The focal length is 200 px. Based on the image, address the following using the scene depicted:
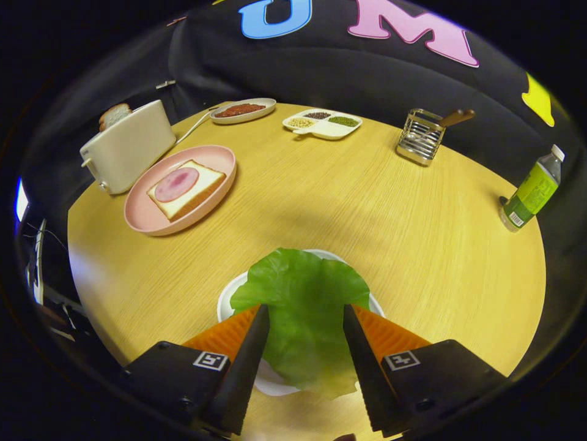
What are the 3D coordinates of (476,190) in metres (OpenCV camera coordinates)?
(0.337, -0.071, 0.254)

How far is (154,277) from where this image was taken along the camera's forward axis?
20.1 centimetres

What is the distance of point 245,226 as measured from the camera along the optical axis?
24.3cm

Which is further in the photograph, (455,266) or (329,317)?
(455,266)

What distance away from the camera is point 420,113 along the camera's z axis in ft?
0.963

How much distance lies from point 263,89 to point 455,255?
2.588 feet

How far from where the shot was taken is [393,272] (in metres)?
0.185

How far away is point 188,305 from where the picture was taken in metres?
0.178

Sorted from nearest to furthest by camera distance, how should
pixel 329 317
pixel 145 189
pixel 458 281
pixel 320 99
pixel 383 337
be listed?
pixel 383 337
pixel 329 317
pixel 458 281
pixel 145 189
pixel 320 99

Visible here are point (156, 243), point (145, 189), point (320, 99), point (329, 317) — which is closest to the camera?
point (329, 317)

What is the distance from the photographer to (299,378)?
0.106 m

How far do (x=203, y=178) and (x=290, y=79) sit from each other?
519 millimetres

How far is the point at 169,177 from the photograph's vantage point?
0.271 m

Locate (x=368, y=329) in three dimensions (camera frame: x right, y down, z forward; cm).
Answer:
(4.3, 7.4, 9.6)

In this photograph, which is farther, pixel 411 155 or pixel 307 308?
pixel 411 155

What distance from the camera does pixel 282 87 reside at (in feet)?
1.759

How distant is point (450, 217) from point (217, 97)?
1014mm

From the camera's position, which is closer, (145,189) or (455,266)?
(455,266)

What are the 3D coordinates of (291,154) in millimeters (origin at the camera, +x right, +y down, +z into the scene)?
(-6, -138, 346)

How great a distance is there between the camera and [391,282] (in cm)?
17.9

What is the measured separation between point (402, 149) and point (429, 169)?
0.215ft

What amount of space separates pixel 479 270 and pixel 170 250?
0.404 meters

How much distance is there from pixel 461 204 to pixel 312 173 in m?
0.250
